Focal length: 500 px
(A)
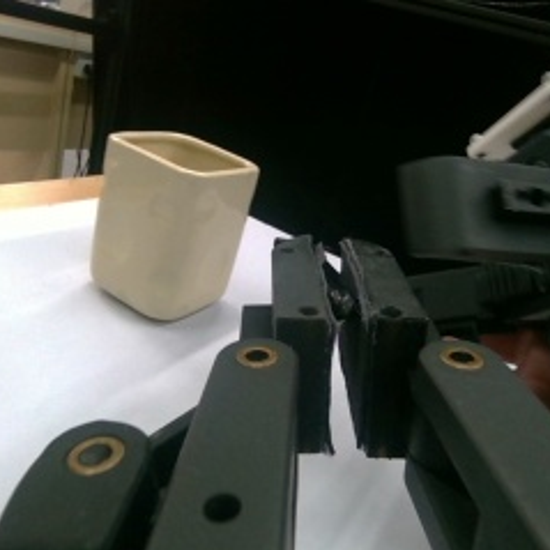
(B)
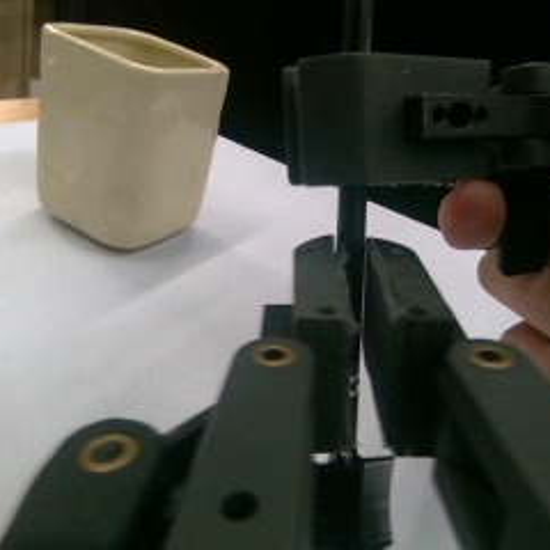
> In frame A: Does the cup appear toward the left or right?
left
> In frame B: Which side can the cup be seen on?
left
